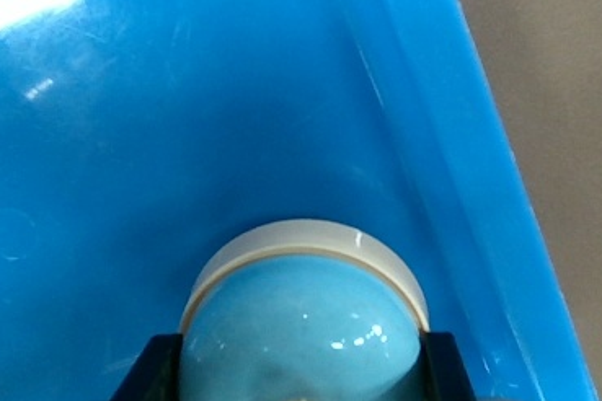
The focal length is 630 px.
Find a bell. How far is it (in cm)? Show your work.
Pixel: (302, 357)
Edges: (180, 358), (420, 363)
Size in pixels = √((420 − 180)² + (363 − 358)²) = 240 px
Physical size ≈ 5.3 cm
Distance = focal length × physical size / size in pixels = 630 × 5.3 / 240 = 13.9 cm
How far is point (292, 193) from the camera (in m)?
0.173
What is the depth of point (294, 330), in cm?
13.0
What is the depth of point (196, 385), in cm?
13.5
